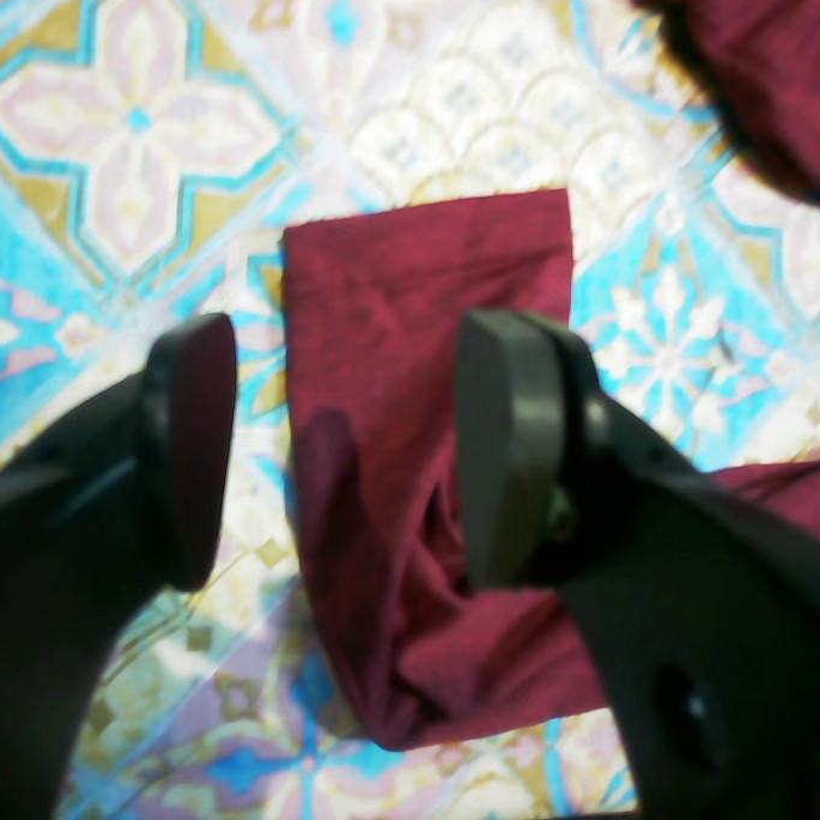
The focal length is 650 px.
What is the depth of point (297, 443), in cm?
20.4
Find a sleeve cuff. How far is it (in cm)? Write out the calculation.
Location: (431, 243)
Edges: (286, 263), (568, 217)
Span in pixels = sqrt((568 - 286)^2 + (263 - 217)^2) = 286 px
Actual span: about 9.8 cm
Distance = focal length * actual span / span in pixels = 650 * 9.8 / 286 = 22.3 cm
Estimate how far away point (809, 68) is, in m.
0.230
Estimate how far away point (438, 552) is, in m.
0.207
